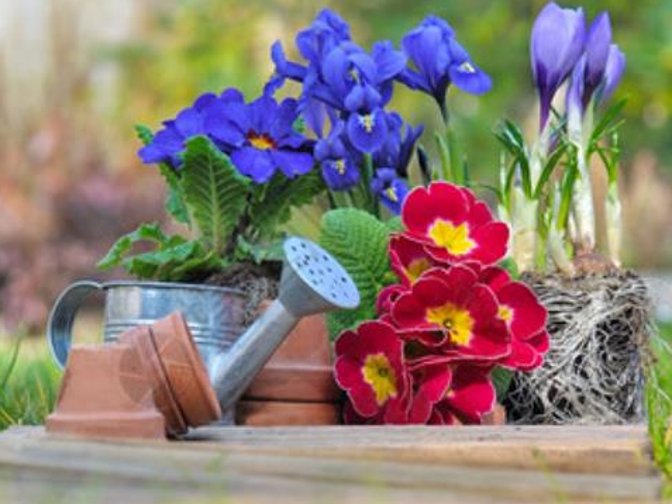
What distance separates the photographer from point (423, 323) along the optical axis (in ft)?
7.27

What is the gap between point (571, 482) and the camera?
1545 millimetres

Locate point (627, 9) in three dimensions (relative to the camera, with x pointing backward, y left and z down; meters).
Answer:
(-8.01, -1.62, -1.35)

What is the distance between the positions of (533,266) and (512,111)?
23.4 feet

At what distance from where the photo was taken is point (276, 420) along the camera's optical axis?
7.26 ft

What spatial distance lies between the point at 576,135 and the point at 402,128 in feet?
1.01

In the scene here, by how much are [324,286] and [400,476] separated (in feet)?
1.69

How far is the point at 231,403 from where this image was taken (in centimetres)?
213

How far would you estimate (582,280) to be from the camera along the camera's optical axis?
2.37 metres

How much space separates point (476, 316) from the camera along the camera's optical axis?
2214 millimetres

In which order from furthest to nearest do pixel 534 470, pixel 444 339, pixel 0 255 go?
pixel 0 255
pixel 444 339
pixel 534 470

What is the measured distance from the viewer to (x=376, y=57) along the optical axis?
2.44 metres

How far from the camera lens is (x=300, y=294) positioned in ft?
6.57

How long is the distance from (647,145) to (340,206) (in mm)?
7439

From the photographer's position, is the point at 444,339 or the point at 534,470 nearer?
the point at 534,470

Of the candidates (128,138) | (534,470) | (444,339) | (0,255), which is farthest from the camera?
(128,138)

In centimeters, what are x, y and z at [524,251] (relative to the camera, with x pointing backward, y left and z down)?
(-248, -33, 0)

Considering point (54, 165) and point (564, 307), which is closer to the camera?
point (564, 307)

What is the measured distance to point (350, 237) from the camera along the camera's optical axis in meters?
2.30

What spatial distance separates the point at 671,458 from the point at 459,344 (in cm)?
36

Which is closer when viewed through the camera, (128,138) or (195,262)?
(195,262)

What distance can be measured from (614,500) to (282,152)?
1.06 meters

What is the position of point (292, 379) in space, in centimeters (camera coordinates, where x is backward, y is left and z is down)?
(-223, 7, 20)
